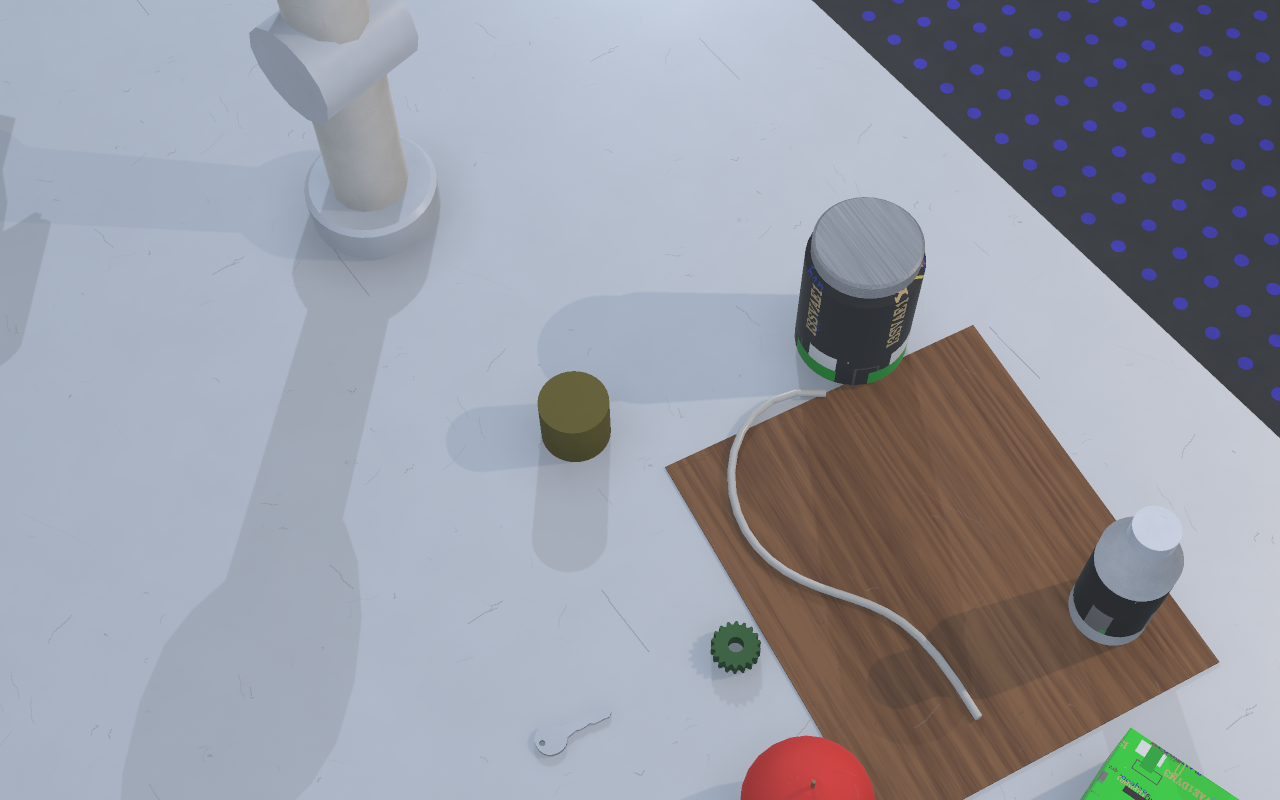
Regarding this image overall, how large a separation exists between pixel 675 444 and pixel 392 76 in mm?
410

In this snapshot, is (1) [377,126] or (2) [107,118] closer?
(1) [377,126]

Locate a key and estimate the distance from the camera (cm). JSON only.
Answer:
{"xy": [561, 734], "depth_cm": 104.9}

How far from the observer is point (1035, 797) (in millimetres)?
1028

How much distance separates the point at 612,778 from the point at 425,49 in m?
0.631

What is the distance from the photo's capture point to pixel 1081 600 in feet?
3.478

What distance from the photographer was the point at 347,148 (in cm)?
115.3

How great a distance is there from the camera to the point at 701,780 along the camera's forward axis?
1036mm

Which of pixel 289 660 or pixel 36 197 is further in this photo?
pixel 36 197

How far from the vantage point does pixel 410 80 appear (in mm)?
1327

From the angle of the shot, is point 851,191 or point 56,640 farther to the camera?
point 851,191

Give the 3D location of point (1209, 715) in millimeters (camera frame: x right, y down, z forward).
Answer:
(367, 203, 1053)

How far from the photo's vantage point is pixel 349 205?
1.216 meters

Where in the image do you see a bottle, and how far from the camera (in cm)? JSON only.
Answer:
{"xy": [1128, 576], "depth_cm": 99.9}

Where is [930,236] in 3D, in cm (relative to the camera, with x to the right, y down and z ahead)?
(22.1, -12.4, 124.4)

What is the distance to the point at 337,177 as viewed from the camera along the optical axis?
119.0 centimetres

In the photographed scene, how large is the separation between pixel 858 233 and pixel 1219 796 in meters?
0.416

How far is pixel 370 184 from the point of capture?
3.909 ft

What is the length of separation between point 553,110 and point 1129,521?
568 mm
